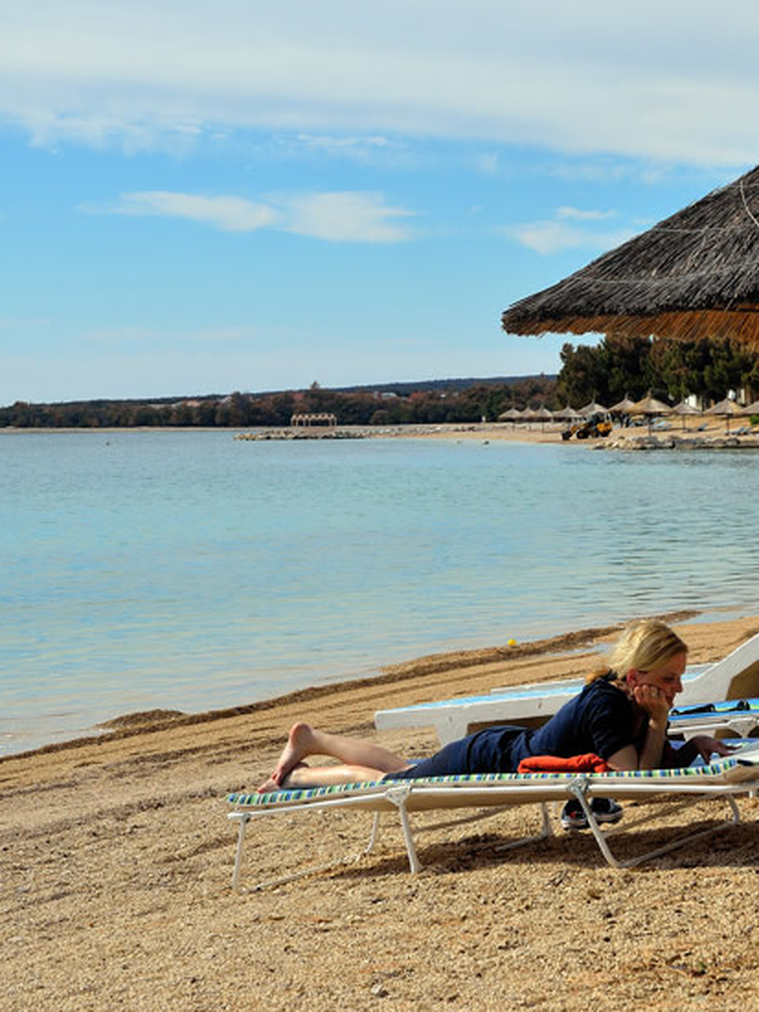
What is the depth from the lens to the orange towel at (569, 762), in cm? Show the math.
Opposite edges: (518, 764), (607, 764)
Physical span across the line of sight ≈ 26.2 cm
Span in pixels = 607 - 518 = 89 px
Focal length ≈ 1390 px
Depth = focal length · physical span / span in pixels = 1390 · 26.2 / 89 = 409.2 cm
